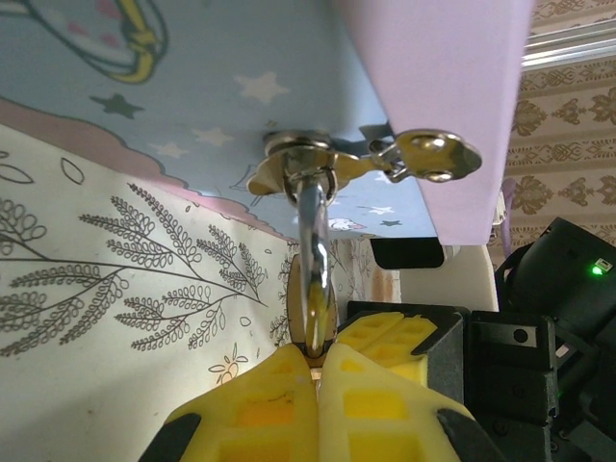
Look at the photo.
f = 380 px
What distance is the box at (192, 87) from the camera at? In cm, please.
Approximately 4.8 cm.
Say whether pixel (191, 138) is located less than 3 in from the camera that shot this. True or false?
True
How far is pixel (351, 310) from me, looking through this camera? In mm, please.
Approximately 218 mm.
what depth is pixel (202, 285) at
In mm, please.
About 105 mm from the camera.
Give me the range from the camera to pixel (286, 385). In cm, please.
I'd say 7.2 cm.
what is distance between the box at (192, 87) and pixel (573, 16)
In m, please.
Just about 0.772 m.
